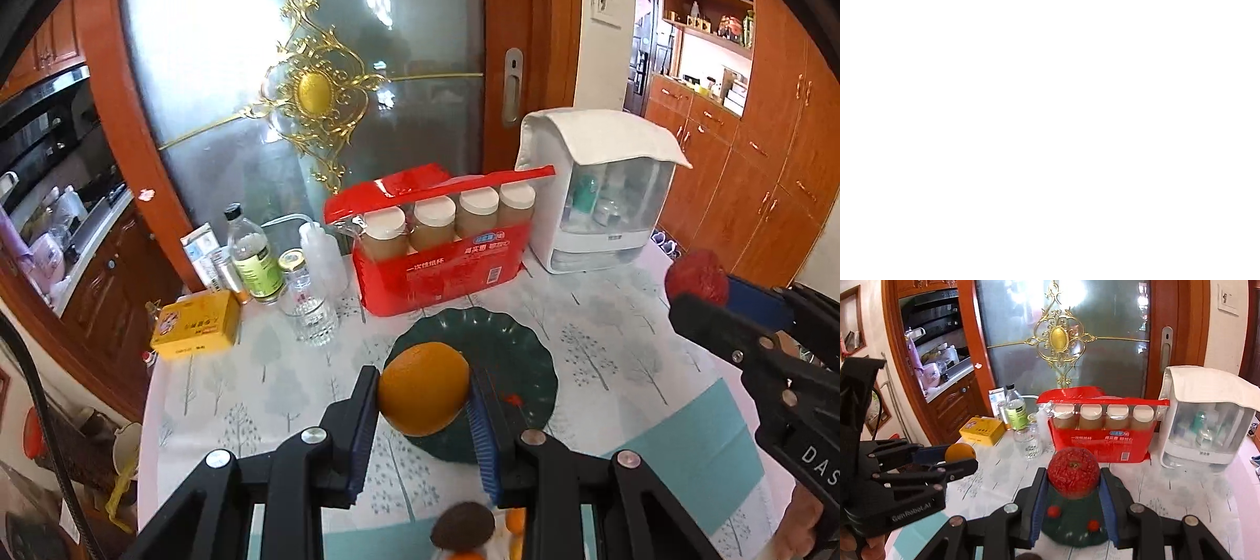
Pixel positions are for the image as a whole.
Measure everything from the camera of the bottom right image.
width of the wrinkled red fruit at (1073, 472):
1.3in
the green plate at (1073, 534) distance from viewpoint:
14.7in
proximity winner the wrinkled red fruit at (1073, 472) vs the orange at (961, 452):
the wrinkled red fruit
